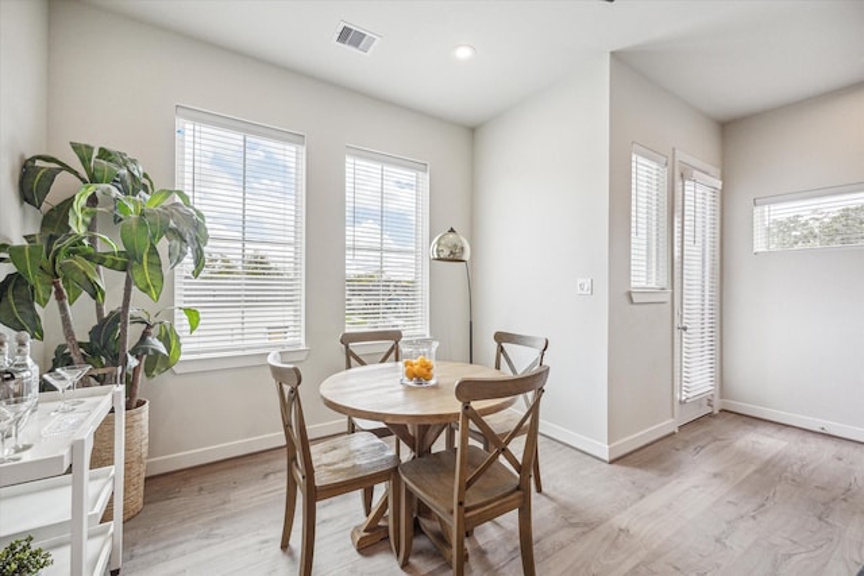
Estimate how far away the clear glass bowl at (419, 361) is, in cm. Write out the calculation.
Endpoints: (420, 337), (420, 385)
Actual size ~ 26.1 cm
Apparent size = 385 - 337 = 48 px
Focal length ~ 380 px
Distance = focal length * actual size / apparent size = 380 * 26.1 / 48 = 206.6 cm
